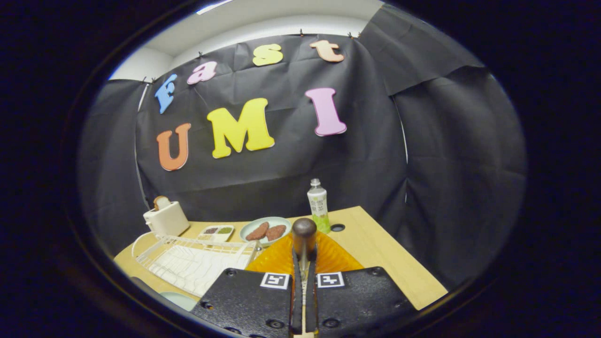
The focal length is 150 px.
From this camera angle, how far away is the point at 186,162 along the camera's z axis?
2.172 ft

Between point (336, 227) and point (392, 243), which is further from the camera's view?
point (336, 227)

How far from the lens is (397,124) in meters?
0.685

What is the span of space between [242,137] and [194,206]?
0.549 m

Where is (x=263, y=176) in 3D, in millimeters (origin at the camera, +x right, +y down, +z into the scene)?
(-200, 23, 710)

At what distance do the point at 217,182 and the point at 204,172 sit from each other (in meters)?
0.101

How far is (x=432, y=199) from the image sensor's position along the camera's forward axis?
52.8 cm

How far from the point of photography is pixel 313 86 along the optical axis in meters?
0.699

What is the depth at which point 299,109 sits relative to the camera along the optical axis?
0.704 metres

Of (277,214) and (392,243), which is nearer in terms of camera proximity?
(392,243)

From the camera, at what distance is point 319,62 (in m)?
0.678

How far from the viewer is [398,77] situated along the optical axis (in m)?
0.530

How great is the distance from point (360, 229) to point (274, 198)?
44.6cm

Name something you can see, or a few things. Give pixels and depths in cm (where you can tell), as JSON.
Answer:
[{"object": "white dish rack", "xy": [188, 258]}, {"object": "green-labelled bottle", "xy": [318, 205], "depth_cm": 42.8}, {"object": "small tray", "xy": [217, 231], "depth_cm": 51.1}, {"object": "spoon", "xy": [304, 237], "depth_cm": 9.7}, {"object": "pale green dish", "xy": [265, 229], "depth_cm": 51.2}, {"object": "wooden table", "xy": [375, 249], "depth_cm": 30.2}]

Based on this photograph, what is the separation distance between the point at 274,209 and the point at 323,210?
0.368 m

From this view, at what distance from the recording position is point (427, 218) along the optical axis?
55.7 cm

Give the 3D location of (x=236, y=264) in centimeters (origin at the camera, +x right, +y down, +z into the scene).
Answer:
(-18.5, 28.4, 30.3)

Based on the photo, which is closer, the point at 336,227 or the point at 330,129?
the point at 336,227
